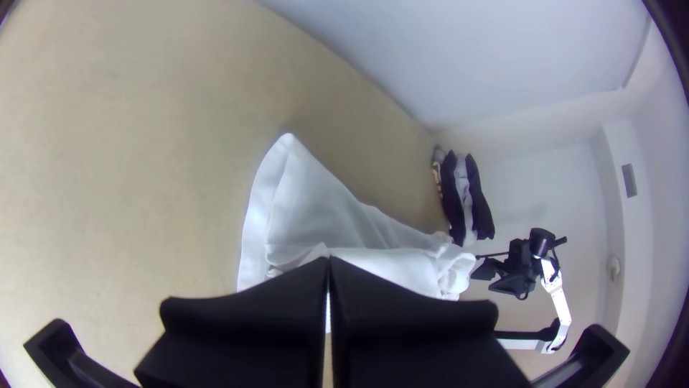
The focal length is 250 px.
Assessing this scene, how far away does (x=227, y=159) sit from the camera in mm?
205

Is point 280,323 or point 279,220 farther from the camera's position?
point 279,220

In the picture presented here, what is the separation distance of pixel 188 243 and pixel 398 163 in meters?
0.44

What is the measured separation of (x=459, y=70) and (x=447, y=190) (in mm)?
399

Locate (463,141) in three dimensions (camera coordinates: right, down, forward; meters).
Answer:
(0.740, -0.312, 1.166)

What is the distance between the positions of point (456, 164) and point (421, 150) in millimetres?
149

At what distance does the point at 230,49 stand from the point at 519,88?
1.04m

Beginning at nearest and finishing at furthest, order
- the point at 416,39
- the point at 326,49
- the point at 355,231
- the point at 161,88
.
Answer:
the point at 161,88 < the point at 355,231 < the point at 326,49 < the point at 416,39

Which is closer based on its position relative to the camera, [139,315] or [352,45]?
[139,315]

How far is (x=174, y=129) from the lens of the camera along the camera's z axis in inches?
6.66

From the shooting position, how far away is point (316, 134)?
0.31 m

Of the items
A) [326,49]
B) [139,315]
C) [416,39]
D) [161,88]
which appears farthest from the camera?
[416,39]

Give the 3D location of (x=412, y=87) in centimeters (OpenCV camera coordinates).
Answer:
(29.3, -38.4, 75.4)

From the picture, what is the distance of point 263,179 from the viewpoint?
0.750 ft

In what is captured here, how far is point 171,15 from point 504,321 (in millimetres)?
1916

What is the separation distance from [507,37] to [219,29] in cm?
73.3

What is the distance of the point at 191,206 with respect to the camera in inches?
6.82

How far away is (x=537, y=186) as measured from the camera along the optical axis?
1470mm

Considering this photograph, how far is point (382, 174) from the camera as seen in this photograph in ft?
1.41

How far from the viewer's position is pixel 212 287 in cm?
17.3

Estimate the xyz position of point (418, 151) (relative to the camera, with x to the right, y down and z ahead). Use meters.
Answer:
(0.251, -0.129, 0.637)

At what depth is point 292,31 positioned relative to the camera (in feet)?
1.03
